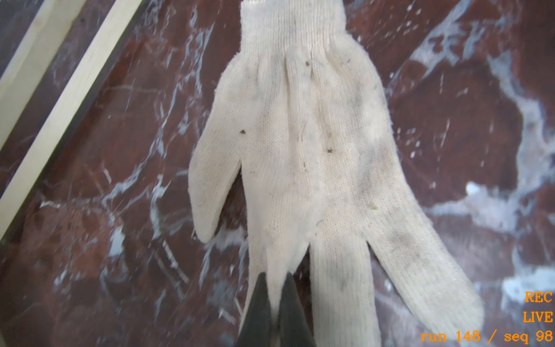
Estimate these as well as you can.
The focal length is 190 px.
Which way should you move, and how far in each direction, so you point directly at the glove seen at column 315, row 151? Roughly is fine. That's 1 in to the right and 2 in up.
